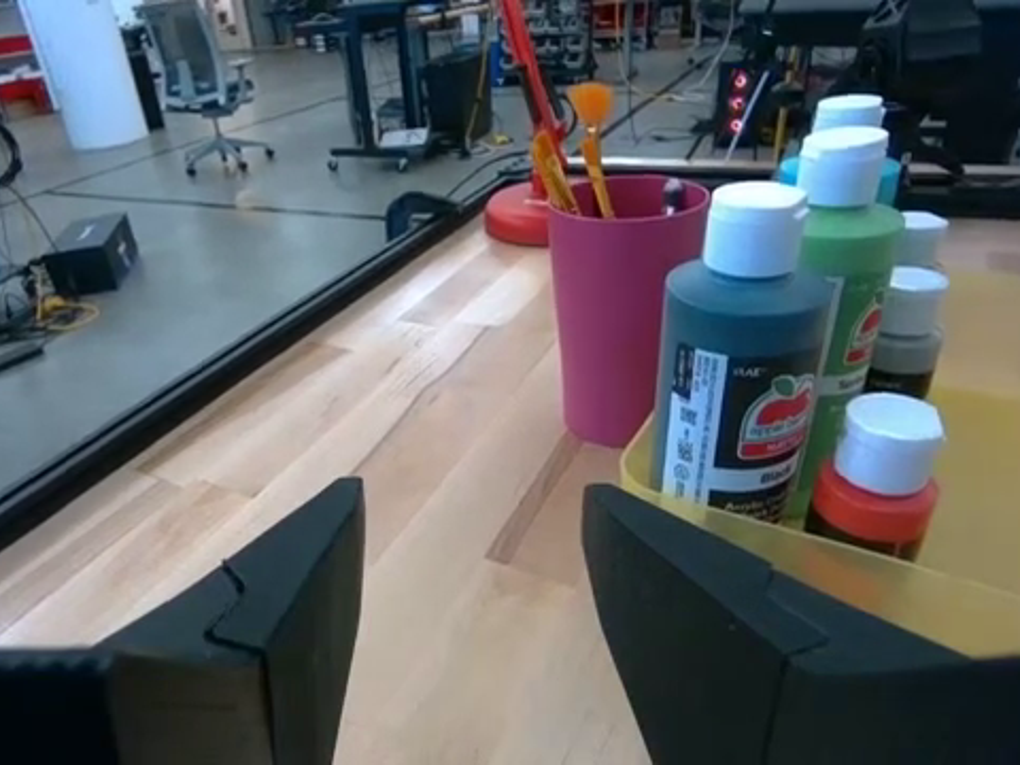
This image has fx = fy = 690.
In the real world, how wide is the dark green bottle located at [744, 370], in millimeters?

I'd estimate 50 mm.

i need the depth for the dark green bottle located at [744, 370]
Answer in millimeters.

210 mm or so.

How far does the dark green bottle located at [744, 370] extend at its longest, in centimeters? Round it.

close to 11 cm

